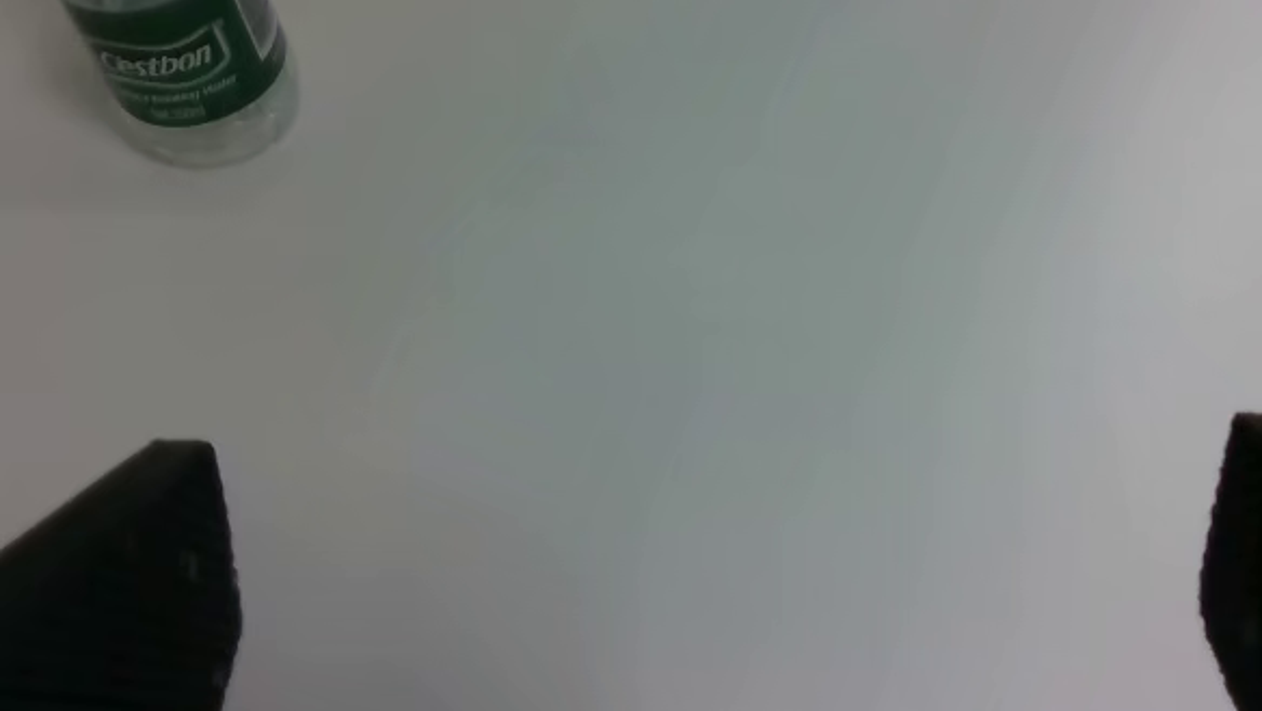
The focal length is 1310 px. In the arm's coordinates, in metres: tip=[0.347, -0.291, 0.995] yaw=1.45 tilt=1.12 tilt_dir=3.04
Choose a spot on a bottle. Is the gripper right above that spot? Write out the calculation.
Bottle: pixel (163, 5)
Going straight down, the gripper lands: below the picture
Offset right in the picture ≈ -0.143 m
Offset up in the picture ≈ 0.228 m
Picture right, in the arm's axes = (cos(yaw), sin(yaw)) = (cos(1.45), sin(1.45)) = (0.121, 0.993)
Picture up, in the arm's axes = (-sin(yaw), cos(yaw)) = (-0.993, 0.121)
Move = offset right × picture right + offset up × picture up = -0.143 × (0.121, 0.993) + 0.228 × (-0.993, 0.121) = (-0.244, -0.114) m
New position = tip + move = (0.347, -0.291) + (-0.244, -0.114) = (0.103, -0.405) m
Length of the move = √((-0.244)² + (-0.114)²) = 0.269 m
Lined up (within 0.02 m)? 0.269 ≥ 0.02, so no
